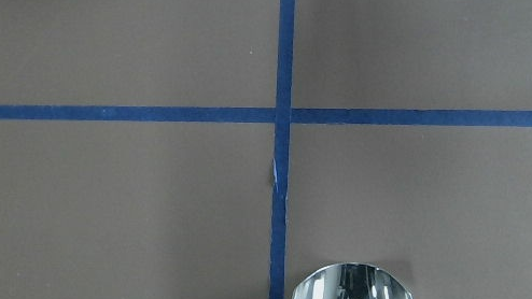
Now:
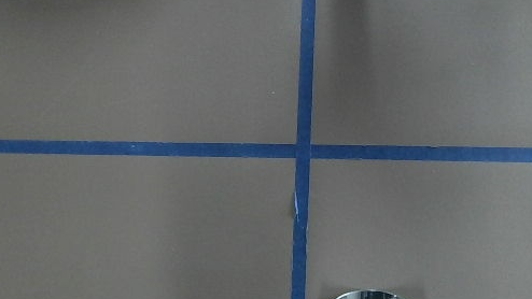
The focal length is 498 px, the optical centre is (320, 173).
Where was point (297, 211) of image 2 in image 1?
[276, 179]
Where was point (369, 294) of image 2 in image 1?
[352, 267]
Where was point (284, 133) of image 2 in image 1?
[263, 96]
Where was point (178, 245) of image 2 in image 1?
[151, 215]
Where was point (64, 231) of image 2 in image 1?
[33, 200]
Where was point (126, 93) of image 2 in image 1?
[96, 54]
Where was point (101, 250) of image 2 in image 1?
[72, 219]
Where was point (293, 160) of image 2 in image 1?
[272, 125]
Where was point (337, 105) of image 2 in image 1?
[319, 66]
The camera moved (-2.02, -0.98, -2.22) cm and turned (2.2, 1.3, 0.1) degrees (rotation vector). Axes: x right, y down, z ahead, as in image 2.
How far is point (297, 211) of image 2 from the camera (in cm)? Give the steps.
Same point in image 1: (276, 179)
Lens distortion: small
Corrected for the turn = (276, 179) rotated by (-2.2, -1.3, -0.1) degrees = (265, 198)
Shift in x = 265 - 297 = -32 px
Pixels from centre = 265 - 320 = -55 px
Depth = (focal length · move right - pixels from centre · move ahead) / shift = (498 · (-2.02) - (-55) · (-2.22)) / (-32) = (-1005.96 - 122.1) / (-32) = -1128.06 / (-32) = 35.3 cm
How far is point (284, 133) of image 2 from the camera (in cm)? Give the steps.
Same point in image 1: (263, 96)
Lens distortion: small
Corrected for the turn = (263, 96) rotated by (-2.2, -1.3, -0.1) degrees = (252, 115)
Shift in x = 252 - 284 = -32 px
Pixels from centre = 252 - 320 = -68 px
Depth = (focal length · move right - pixels from centre · move ahead) / shift = (498 · (-2.02) - (-68) · (-2.22)) / (-32) = (-1005.96 - 150.96) / (-32) = -1156.92 / (-32) = 36.2 cm
